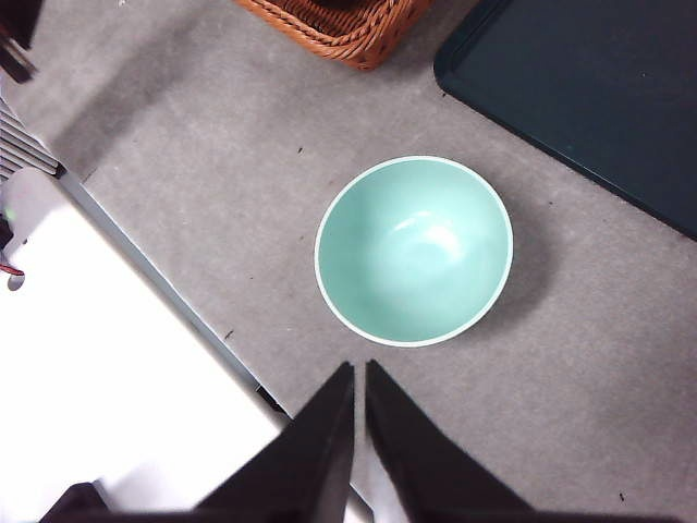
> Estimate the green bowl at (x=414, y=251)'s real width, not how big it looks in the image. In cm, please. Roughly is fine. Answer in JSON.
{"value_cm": 12}
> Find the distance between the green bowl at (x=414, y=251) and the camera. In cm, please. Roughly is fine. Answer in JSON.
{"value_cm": 34}
